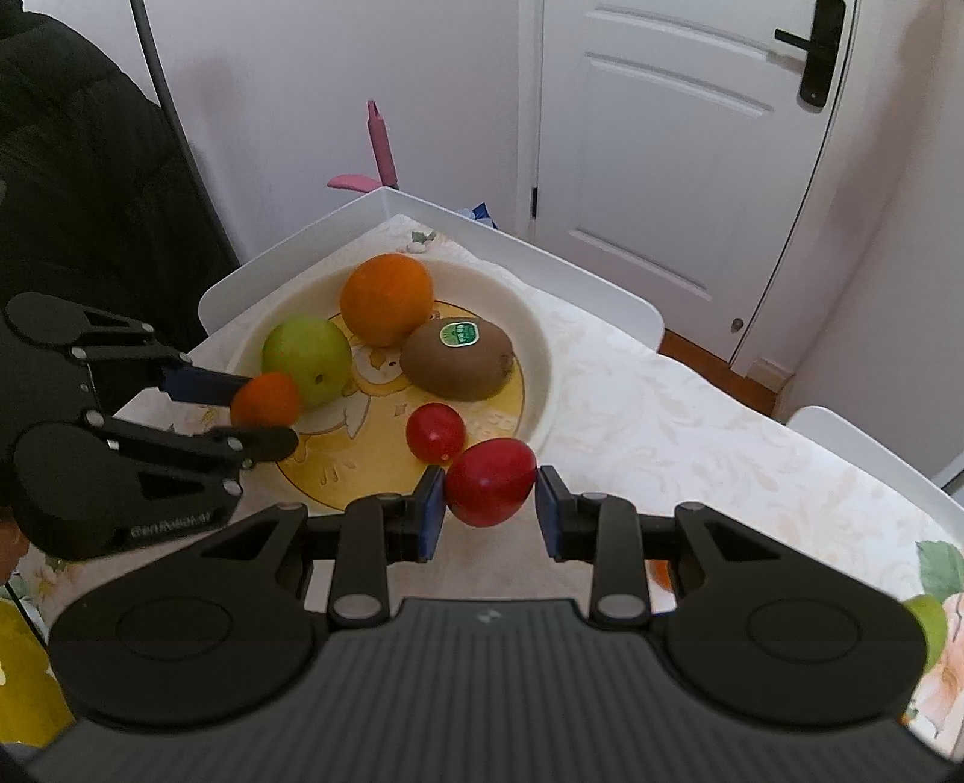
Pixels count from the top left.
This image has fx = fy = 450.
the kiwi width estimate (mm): 46
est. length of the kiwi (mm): 65
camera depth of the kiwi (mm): 242
